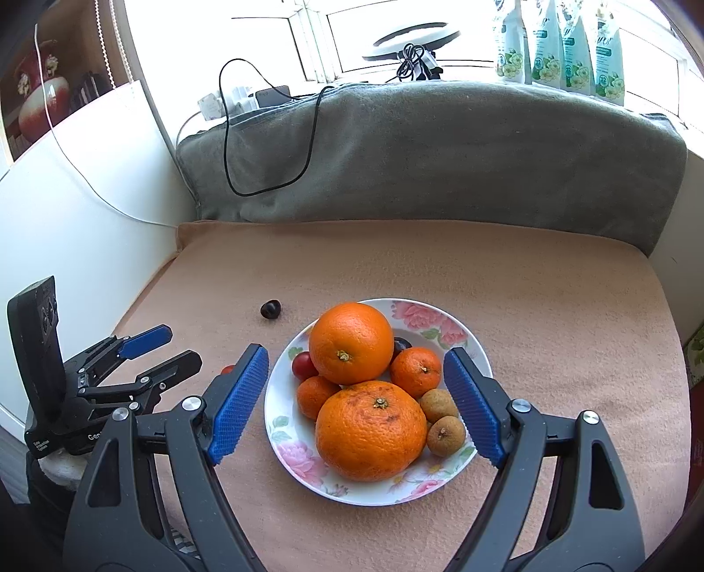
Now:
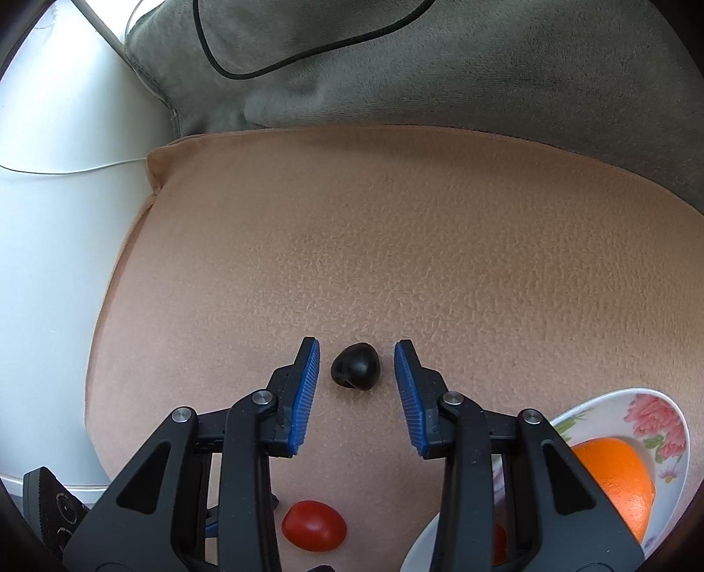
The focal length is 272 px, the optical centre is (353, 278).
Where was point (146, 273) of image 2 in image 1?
[168, 291]
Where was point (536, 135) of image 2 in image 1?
[365, 217]
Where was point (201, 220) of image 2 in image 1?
[209, 266]
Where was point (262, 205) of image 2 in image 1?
[243, 259]
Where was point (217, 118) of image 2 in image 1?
[225, 212]
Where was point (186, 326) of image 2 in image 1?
[192, 311]
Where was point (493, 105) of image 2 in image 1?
[340, 207]
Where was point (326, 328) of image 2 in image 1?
[261, 302]
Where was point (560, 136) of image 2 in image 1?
[376, 214]
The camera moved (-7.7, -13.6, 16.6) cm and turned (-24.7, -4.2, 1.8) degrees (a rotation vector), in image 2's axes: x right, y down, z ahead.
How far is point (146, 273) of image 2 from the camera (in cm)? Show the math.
In image 1: (168, 291)
Lens distortion: too large to triangulate
Depth ≈ 23.0 cm
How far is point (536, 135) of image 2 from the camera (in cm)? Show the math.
In image 1: (365, 217)
Lens distortion: too large to triangulate
Depth ≈ 12.2 cm
